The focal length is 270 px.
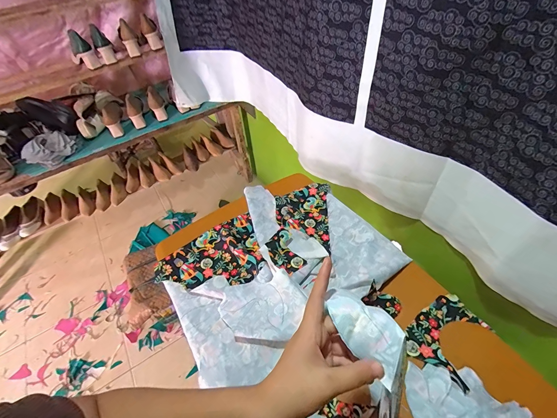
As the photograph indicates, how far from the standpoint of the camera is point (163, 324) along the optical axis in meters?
1.241

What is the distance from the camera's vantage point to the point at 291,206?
0.741m

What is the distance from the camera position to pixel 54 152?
1.080m

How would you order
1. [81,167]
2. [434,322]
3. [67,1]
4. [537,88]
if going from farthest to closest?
[81,167] > [67,1] > [434,322] > [537,88]

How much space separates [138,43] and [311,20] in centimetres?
85.0

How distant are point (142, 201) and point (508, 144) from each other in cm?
177.0

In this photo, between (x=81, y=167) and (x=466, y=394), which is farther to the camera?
(x=81, y=167)

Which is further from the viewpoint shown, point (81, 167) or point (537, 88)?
point (81, 167)

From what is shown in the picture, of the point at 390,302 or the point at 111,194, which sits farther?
the point at 111,194

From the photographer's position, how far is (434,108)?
0.569 m

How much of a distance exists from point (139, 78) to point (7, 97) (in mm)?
542

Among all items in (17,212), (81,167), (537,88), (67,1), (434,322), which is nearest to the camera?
(537,88)

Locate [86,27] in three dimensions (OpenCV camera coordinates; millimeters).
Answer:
(-786, -741, 1119)

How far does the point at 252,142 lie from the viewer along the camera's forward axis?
1594mm

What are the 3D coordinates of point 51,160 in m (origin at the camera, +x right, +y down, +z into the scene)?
(-0.899, -0.192, 1.083)

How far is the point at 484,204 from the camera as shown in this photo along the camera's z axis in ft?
1.966

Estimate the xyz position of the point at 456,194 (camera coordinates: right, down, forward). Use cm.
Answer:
(42.6, -3.4, 65.6)

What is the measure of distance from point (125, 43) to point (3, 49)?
1.465ft

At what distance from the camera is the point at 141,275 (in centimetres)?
113.5

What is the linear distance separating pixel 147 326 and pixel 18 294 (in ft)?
2.473

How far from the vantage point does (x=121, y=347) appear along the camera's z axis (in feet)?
3.895

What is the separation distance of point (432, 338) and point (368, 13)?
65.5 cm

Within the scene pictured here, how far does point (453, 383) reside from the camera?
0.461 metres
